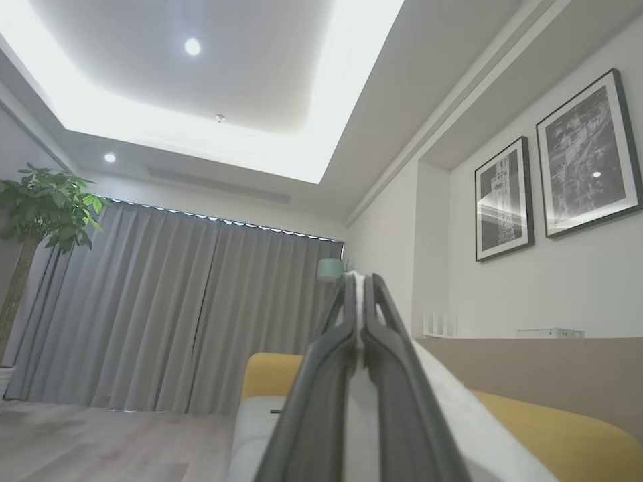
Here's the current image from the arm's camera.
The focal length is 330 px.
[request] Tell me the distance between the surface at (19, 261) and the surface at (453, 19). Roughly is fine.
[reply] Close to 357 cm.
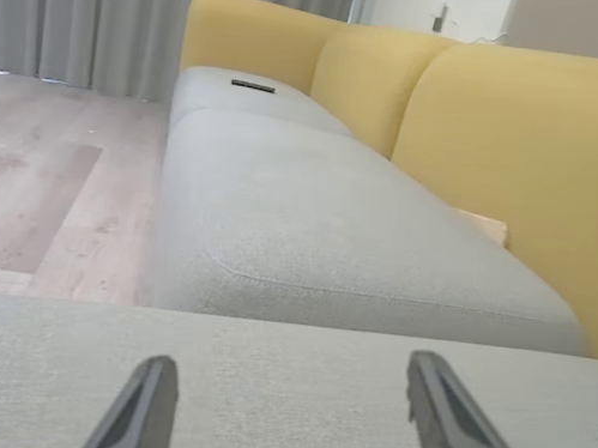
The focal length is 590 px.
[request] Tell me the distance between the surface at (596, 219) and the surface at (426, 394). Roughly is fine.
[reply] Close to 92 cm.
